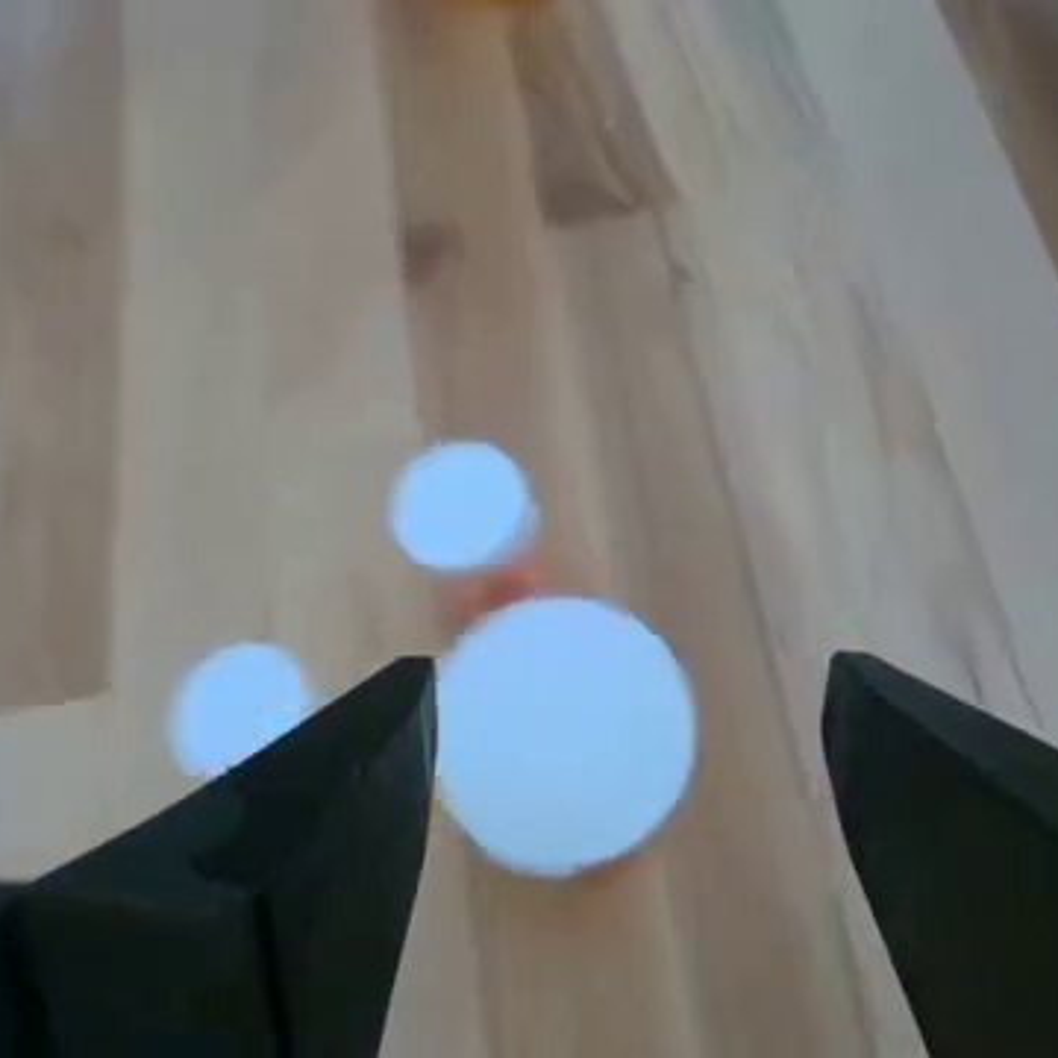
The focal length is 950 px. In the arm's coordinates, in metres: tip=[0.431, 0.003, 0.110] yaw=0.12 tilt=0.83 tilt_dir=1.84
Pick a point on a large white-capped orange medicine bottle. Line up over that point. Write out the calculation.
Large white-capped orange medicine bottle: at (565, 730)
Going straight down, the gripper lands at: (657, 777)
Gap right in the picture: about -0.015 m
Gap up in the picture: about 0.008 m
Picture right, in the arm's axes = (cos(yaw), sin(yaw)) = (cos(0.12), sin(0.12)) = (0.993, 0.120)
Picture up, in the arm's axes = (-sin(yaw), cos(yaw)) = (-0.120, 0.993)
Move = gap right * picture right + gap up * picture up = -0.015 * (0.993, 0.120) + 0.008 * (-0.120, 0.993) = (-0.016, 0.006) m
Goal = tip + move = (0.431, 0.003) + (-0.016, 0.006) = (0.415, 0.009) m
Distance to move = sqrt((-0.016)^2 + 0.006^2) = 0.017 m
Lined up to begin with (within 0.02 m)? 0.017 < 0.02, so yes
